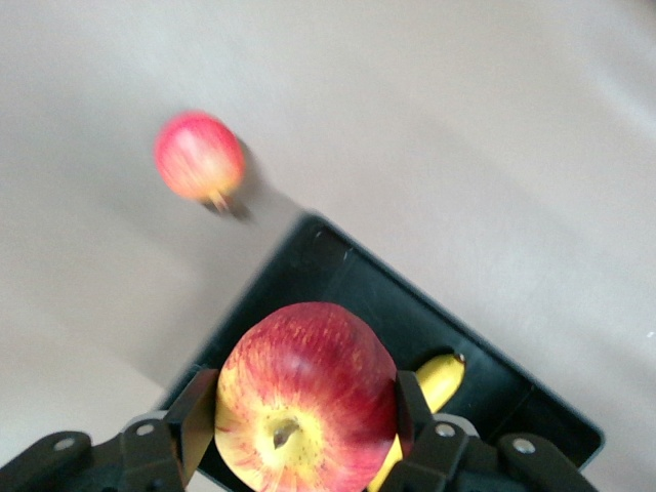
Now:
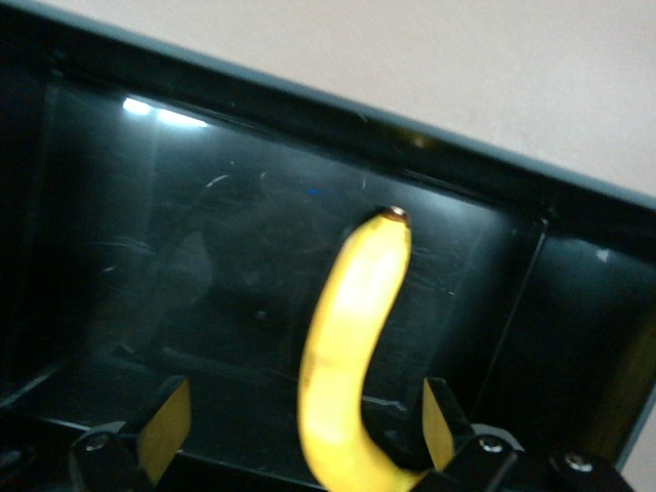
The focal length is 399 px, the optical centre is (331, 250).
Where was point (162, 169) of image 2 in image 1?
[348, 288]
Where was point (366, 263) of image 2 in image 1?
[441, 382]
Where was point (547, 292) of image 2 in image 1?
[522, 425]
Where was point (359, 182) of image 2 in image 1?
[446, 332]
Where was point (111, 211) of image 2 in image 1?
[311, 298]
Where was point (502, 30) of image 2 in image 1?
[546, 285]
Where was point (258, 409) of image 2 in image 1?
hidden
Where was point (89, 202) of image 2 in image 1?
[302, 289]
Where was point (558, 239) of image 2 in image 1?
[536, 399]
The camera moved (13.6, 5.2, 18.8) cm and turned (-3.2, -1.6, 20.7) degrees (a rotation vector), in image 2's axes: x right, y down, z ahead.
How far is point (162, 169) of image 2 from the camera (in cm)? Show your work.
In image 1: (348, 288)
Lens distortion: small
Corrected for the turn = (348, 288) rotated by (3.2, 1.6, -20.7) degrees = (367, 256)
Shift in x = 367 - 162 = 205 px
Pixels from centre = 367 - 331 = 36 px
Depth = (focal length * move right - pixels from centre * move ahead) / shift = (399 * 13.6 - 36 * 18.8) / 205 = (5426.4 - 676.8) / 205 = 4749.6 / 205 = 23.2 cm
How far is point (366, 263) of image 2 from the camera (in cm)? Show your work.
In image 1: (441, 382)
Lens distortion: small
Corrected for the turn = (441, 382) rotated by (3.2, 1.6, -20.7) degrees = (487, 310)
Shift in x = 487 - 366 = 121 px
Pixels from centre = 487 - 331 = 156 px
Depth = (focal length * move right - pixels from centre * move ahead) / shift = (399 * 13.6 - 156 * 18.8) / 121 = (5426.4 - 2932.8) / 121 = 2493.6 / 121 = 20.6 cm
